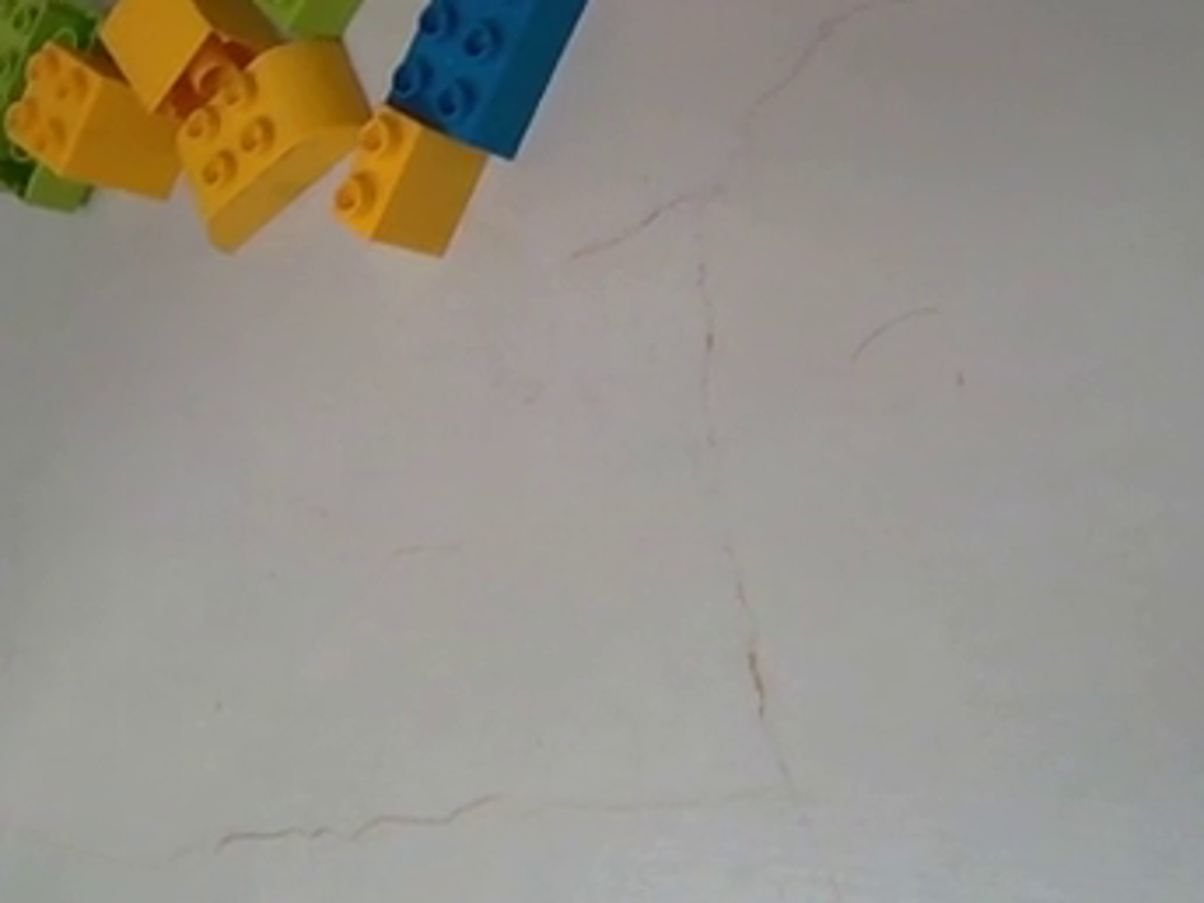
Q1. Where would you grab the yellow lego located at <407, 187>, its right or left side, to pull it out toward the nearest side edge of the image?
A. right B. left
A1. B

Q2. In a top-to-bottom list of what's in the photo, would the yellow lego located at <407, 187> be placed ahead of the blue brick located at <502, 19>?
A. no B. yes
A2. A

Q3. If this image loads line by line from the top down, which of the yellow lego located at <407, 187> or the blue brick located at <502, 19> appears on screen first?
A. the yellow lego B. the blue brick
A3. B

